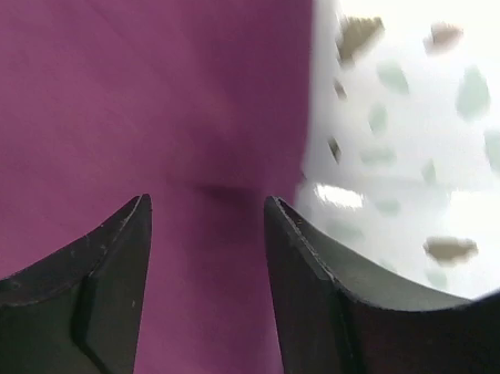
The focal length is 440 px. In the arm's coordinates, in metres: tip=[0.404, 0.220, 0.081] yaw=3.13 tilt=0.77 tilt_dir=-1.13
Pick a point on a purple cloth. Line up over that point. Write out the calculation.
Purple cloth: pixel (84, 47)
Where the gripper would land: (253, 173)
Error right in the picture ≈ -0.084 m
Error up in the picture ≈ 0.057 m
Picture right, in the arm's axes = (cos(yaw), sin(yaw)) = (cos(3.13), sin(3.13)) = (-1.000, 0.012)
Picture up, in the arm's axes = (-sin(yaw), cos(yaw)) = (-0.012, -1.000)
Move = error right * picture right + error up * picture up = -0.084 * (-1.000, 0.012) + 0.057 * (-0.012, -1.000) = (0.083, -0.058) m
New position = tip + move = (0.404, 0.220) + (0.083, -0.058) = (0.487, 0.162) m
Length of the move = sqrt(0.083^2 + (-0.058)^2) = 0.101 m
Already lined up (within 0.02 m)? 0.101 >= 0.02, so no
